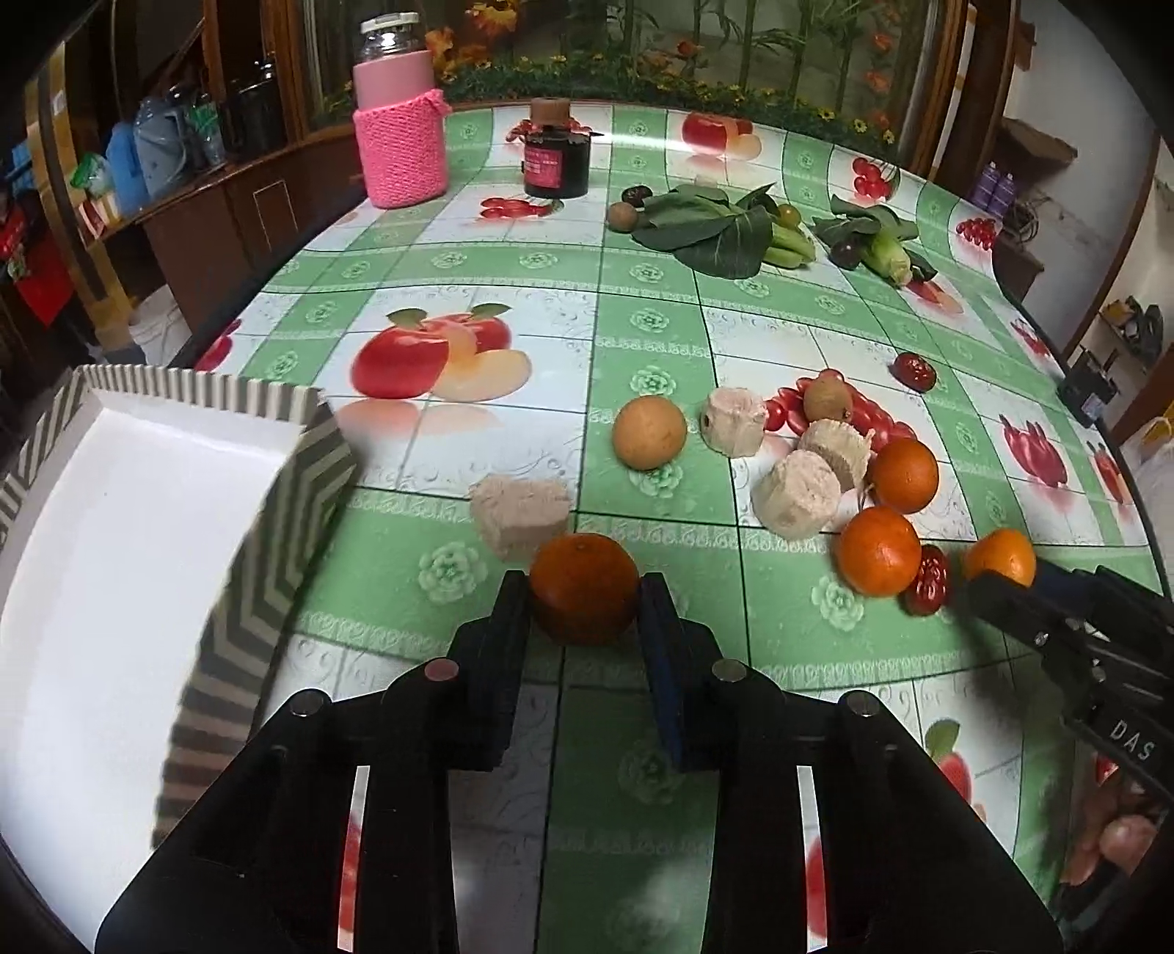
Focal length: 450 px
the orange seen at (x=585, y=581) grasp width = 27 mm
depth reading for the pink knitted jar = 272 mm
